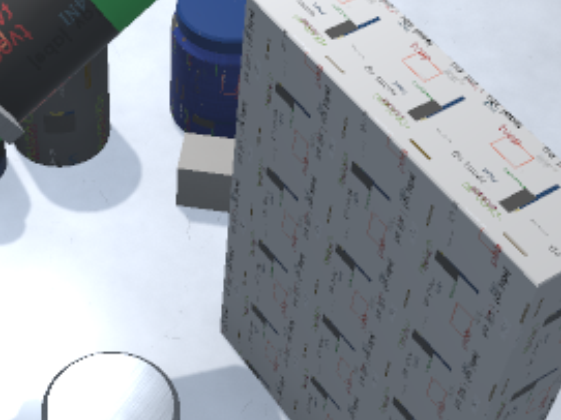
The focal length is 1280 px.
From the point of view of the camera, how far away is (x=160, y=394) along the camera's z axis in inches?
30.45

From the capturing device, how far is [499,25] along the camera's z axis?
1067mm

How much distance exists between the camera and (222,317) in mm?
834

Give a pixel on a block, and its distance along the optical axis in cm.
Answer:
(205, 172), 88.7 cm

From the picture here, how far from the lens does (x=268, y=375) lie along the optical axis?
80.9 centimetres

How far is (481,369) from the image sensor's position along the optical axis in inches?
23.20

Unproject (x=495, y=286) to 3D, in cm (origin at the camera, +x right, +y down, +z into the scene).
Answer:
(9.1, 3.3, 55.2)

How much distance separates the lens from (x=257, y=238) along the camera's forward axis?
0.736m

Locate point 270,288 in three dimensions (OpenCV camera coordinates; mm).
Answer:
(-6, 46, 751)

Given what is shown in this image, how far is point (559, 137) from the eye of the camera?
0.990 m

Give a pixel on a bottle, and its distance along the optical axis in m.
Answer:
[9, 63], 0.650 m

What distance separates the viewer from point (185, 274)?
0.878 meters
